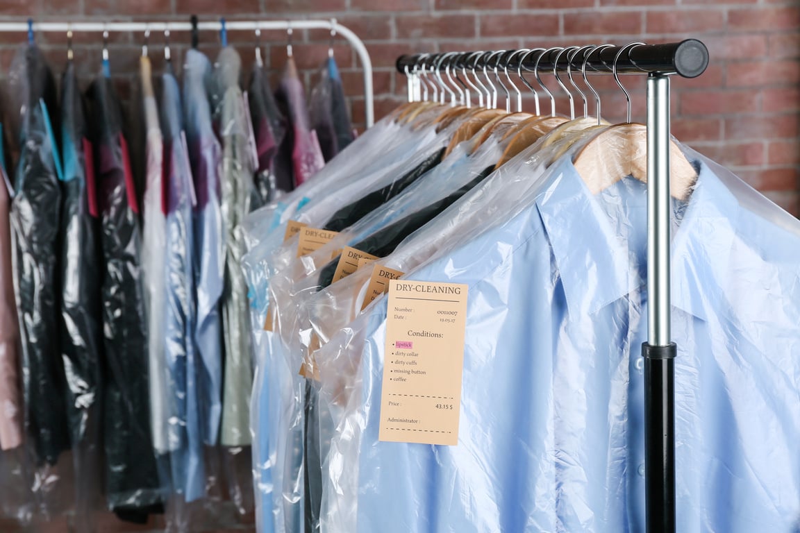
Question: I need to know which is larger in reality, the paper tag at pixel column 423, row 363 or the black garment at pixel column 121, row 313.
Answer: black garment

Question: what length is the gray garment at pixel column 235, row 246
(Unit: m) Number only.
Answer: 0.85

Question: Of the two, the paper tag at pixel column 423, row 363 and the gray garment at pixel column 235, row 246, which is closest to the camera?
Answer: paper tag

Question: Please compute the straight-line distance between the gray garment at pixel column 235, row 246 and the black garment at pixel column 121, row 313. (Unit: m) Number only.
Answer: 0.27

Question: please estimate depth for the horizontal hanging bar at pixel column 598, row 58
(Unit: m) Number only.
Answer: 1.74

Question: I'm about to grab the paper tag at pixel column 423, row 363. How wide is it in m? Number only.
Answer: 0.11

